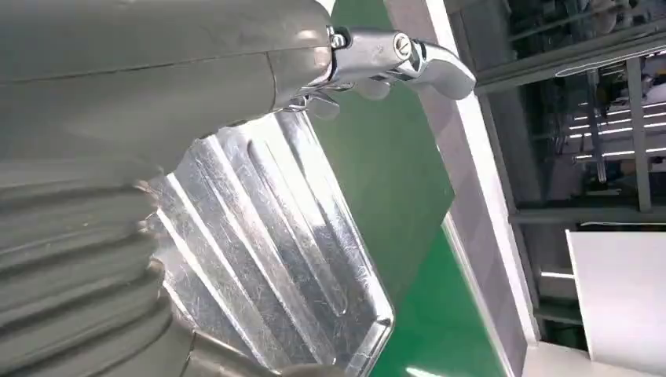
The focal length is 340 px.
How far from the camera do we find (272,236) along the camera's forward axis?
0.928ft

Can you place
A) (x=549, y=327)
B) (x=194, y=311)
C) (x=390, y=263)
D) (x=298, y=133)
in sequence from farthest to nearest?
(x=549, y=327), (x=390, y=263), (x=298, y=133), (x=194, y=311)

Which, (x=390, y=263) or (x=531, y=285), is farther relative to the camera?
(x=531, y=285)

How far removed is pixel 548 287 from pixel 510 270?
0.291m

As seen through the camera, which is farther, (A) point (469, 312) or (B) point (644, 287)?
(B) point (644, 287)

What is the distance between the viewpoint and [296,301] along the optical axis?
294 mm

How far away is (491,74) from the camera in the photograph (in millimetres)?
2139

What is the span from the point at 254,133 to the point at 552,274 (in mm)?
2754

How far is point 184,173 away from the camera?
231 mm

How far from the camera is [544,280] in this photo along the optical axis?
8.048 feet

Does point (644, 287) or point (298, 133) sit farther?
point (644, 287)

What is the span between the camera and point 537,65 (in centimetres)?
193.8

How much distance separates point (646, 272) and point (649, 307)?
220mm

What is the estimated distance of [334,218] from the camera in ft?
1.100

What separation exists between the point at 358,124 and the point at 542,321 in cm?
268.4

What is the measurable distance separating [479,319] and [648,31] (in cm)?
173.9

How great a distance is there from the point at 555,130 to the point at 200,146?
3.398 metres

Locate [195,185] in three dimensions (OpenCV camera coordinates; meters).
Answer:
(-0.100, -0.003, 0.236)

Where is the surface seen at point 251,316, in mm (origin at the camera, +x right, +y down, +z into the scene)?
(-67, 98, 258)

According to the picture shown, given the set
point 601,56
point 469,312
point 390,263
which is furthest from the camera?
point 601,56

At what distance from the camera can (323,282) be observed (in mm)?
320

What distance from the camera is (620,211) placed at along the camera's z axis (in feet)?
6.256

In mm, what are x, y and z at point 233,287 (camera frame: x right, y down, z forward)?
(-78, 73, 250)
